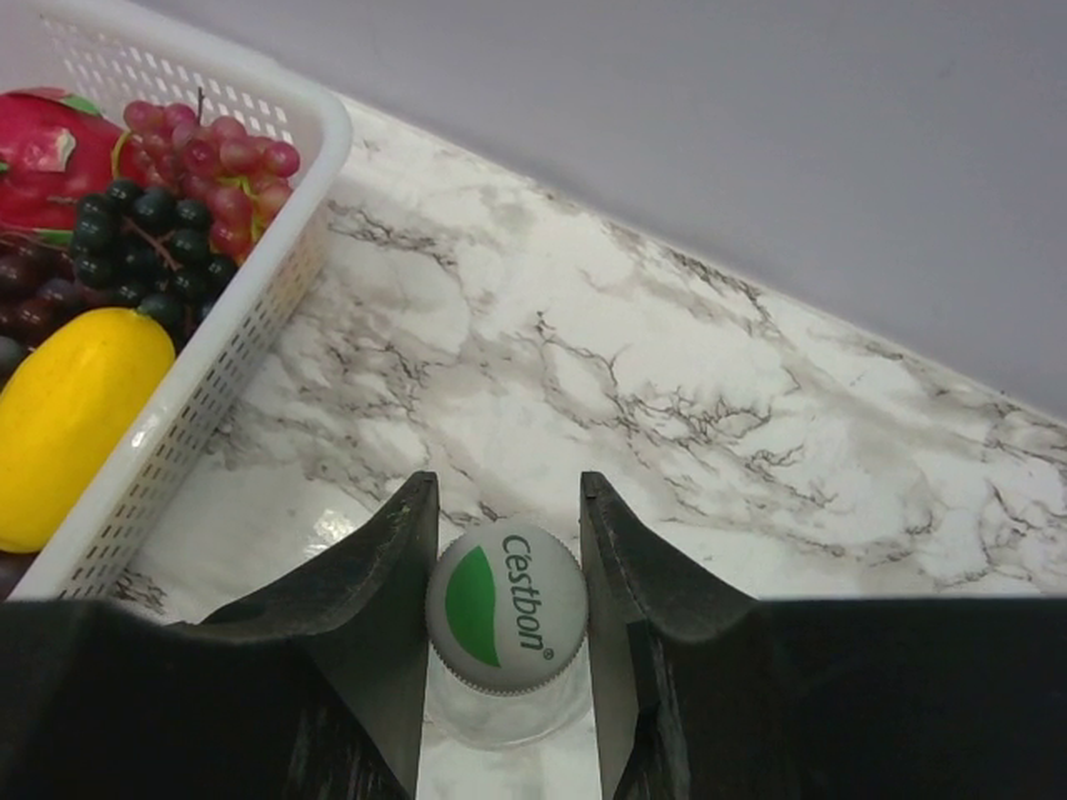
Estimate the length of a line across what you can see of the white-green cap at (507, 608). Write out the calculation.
Actual span ~ 3.0 cm
Edges: (507, 520), (507, 692)
Span in the image = 692 - 520 = 172 px
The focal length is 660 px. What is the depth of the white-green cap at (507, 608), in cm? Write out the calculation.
Depth = focal length * actual span / span in the image = 660 * 3.0 / 172 = 11.5 cm
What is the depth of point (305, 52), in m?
0.438
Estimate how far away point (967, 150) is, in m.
0.268
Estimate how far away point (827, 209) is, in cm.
33.4
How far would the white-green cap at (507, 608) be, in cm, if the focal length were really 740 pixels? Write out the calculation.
Depth = focal length * actual span / span in the image = 740 * 3.0 / 172 = 12.9 cm
